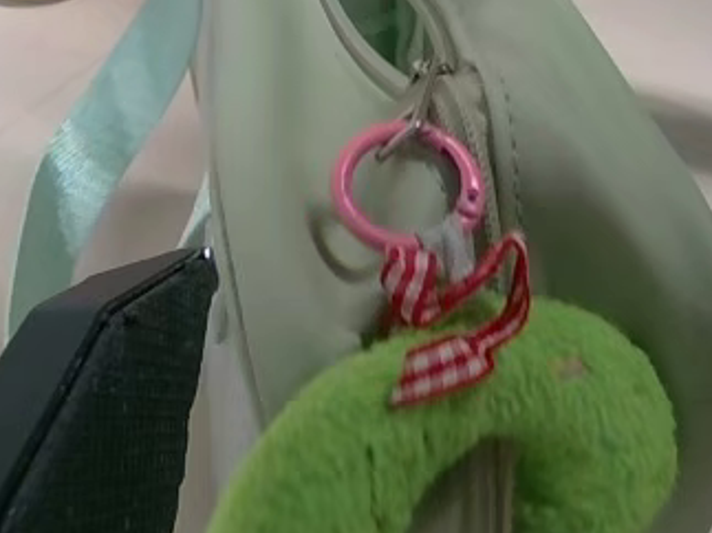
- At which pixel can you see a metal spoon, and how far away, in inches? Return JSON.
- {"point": null, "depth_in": null}
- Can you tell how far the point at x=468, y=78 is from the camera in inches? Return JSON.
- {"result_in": 6}
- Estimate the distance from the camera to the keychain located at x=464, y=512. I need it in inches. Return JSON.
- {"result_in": 5}
